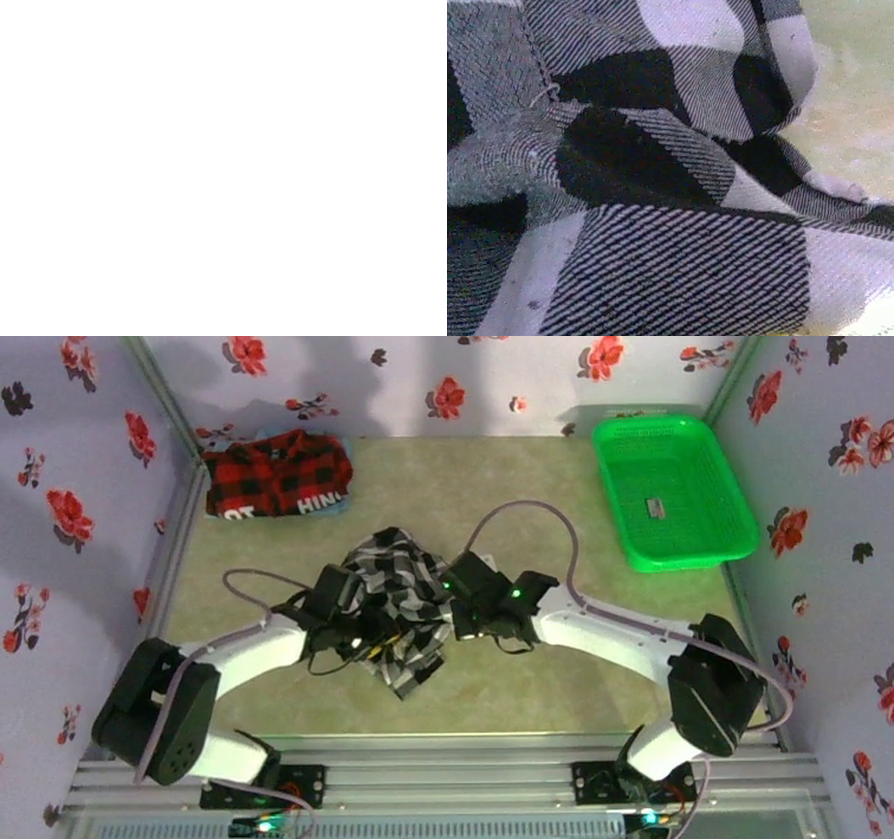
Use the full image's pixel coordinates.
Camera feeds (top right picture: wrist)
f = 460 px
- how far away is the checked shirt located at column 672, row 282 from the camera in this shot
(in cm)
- Approx. 6.7 cm
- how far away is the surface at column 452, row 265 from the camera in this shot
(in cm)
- Approx. 8.8 cm
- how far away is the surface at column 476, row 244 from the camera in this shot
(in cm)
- Approx. 9.1 cm
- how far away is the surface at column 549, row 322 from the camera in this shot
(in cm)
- Approx. 6.7 cm
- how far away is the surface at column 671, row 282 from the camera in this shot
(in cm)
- Approx. 6.7 cm
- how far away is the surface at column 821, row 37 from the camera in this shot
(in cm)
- Approx. 19.0 cm
